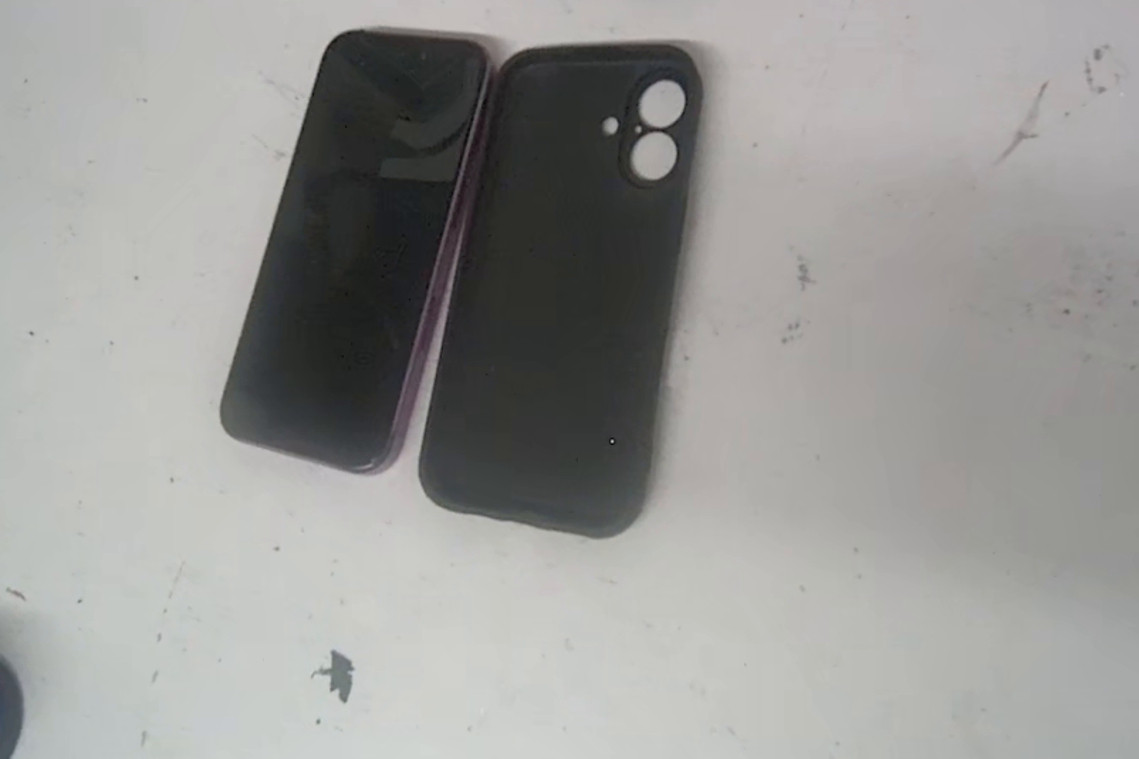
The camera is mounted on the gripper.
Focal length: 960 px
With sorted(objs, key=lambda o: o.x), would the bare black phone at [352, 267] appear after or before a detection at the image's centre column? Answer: before
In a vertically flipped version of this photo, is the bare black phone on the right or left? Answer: left
